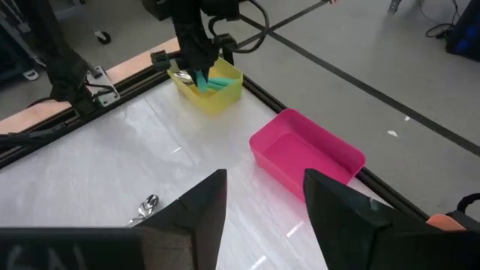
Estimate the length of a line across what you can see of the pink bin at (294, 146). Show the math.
Real size ≈ 13.4 cm
Edges: (281, 182), (325, 129)
Size in pixels = √((325 - 281)² + (182 - 129)²) = 69 px
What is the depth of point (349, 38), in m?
2.173
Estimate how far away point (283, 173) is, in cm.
42.7
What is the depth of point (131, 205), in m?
0.483
